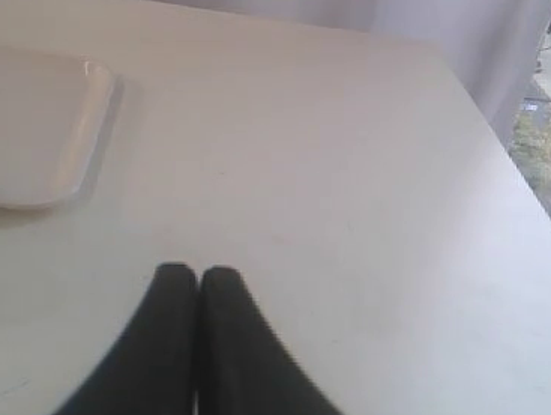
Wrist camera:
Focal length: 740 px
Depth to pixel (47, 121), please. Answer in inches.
About 19.5 in.
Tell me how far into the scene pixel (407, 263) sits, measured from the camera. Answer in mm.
About 452 mm.
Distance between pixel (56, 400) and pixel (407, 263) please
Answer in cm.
About 21.9 cm.
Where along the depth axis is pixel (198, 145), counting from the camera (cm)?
About 51.1 cm.
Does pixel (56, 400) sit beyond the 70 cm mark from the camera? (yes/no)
No.
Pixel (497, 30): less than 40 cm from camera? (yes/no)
No.
